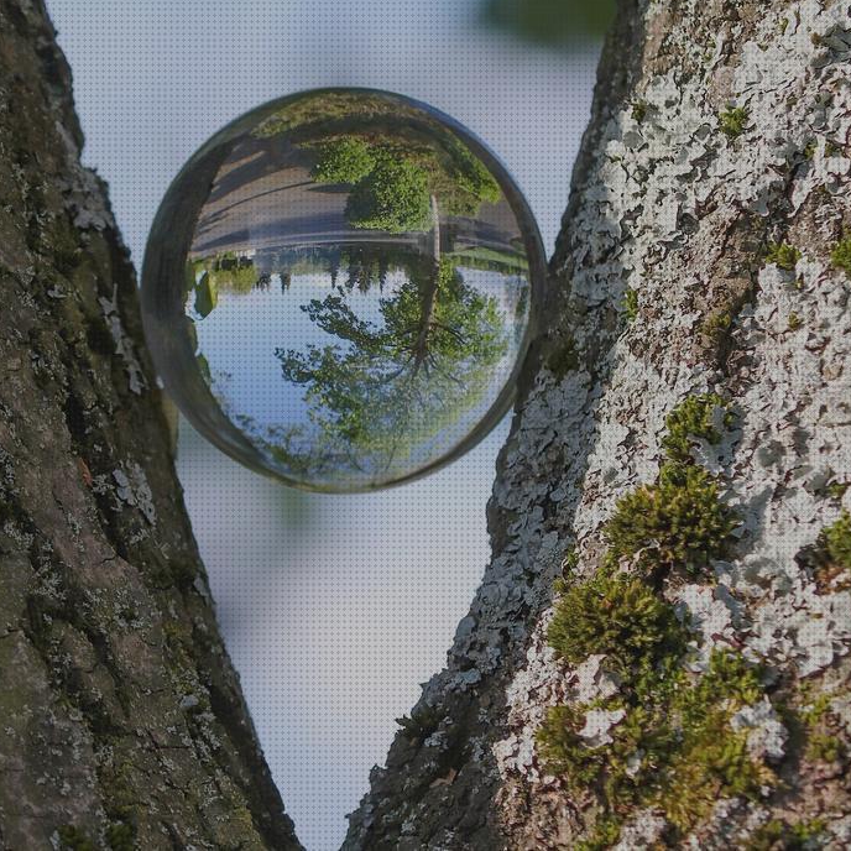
Side to side, the width of the glass sphere is about 8.0 centimeters.
Relative to the camera, the glass sphere sits at a depth of 39.8 centimeters.
